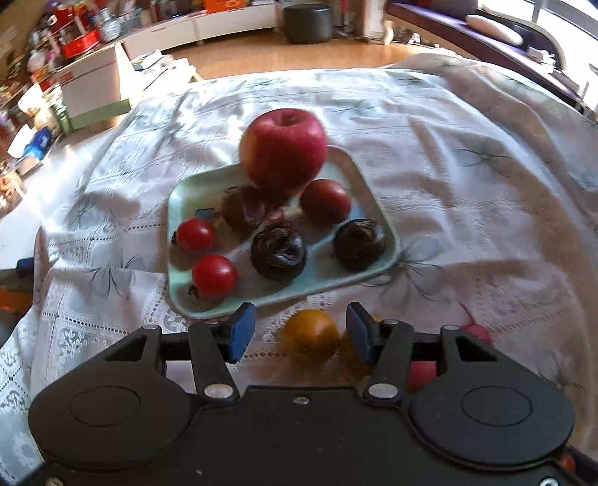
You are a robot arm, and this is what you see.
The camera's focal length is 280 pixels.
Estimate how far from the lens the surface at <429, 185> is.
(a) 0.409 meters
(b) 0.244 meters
(b) 0.244 meters
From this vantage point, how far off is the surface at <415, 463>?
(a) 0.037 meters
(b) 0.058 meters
(a) 0.037 meters
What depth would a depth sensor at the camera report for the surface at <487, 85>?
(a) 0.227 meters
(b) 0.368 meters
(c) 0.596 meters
(b) 0.368 meters
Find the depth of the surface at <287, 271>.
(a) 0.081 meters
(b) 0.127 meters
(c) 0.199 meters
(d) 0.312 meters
(c) 0.199 meters
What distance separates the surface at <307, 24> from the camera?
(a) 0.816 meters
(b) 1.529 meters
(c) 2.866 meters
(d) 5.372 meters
(b) 1.529 meters
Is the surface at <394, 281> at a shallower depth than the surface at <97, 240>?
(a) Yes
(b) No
(a) Yes
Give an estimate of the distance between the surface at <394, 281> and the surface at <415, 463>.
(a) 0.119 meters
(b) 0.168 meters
(b) 0.168 meters
